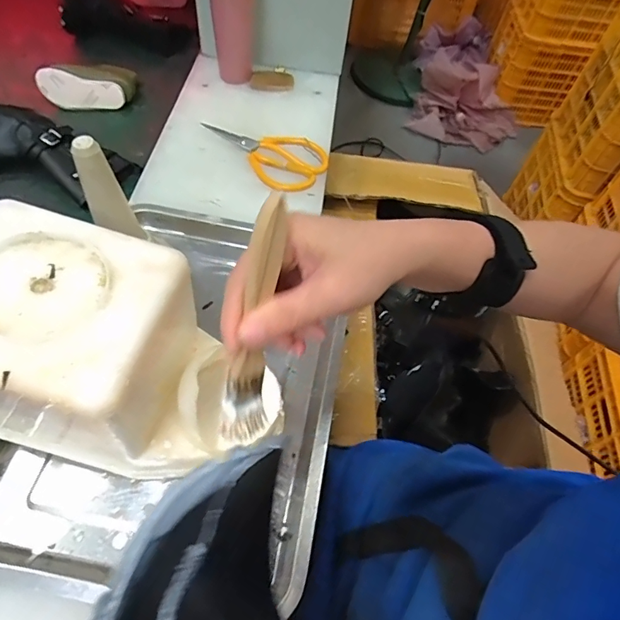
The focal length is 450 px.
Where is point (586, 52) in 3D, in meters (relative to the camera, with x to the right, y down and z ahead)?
(1.281, -1.193, 2.079)

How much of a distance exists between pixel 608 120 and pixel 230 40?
1.088 m

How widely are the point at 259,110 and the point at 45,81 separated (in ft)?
1.110

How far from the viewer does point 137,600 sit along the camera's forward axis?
0.680ft

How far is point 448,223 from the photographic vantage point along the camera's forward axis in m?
0.283

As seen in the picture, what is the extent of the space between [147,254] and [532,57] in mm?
2435

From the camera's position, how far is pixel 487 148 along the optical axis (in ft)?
6.973

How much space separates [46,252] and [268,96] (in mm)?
522

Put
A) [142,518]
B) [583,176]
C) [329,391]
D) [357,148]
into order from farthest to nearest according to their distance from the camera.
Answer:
[357,148], [583,176], [329,391], [142,518]

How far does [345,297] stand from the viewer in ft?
0.738

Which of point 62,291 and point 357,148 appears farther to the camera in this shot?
point 357,148

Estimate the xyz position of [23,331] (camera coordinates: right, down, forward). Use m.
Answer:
(-0.173, 0.013, 0.271)

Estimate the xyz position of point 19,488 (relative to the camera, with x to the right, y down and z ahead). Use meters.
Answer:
(-0.248, 0.153, 0.382)

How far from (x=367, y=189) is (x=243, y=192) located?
0.274 meters

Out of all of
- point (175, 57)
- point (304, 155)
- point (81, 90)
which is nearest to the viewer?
point (304, 155)

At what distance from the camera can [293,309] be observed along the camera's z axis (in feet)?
0.731

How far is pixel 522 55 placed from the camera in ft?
6.757

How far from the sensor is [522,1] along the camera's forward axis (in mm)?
2066

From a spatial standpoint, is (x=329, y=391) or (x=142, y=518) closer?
(x=142, y=518)

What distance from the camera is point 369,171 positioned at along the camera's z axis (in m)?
0.818

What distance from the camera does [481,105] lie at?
2222 mm

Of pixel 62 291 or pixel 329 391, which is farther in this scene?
pixel 329 391

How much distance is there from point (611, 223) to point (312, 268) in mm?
1274
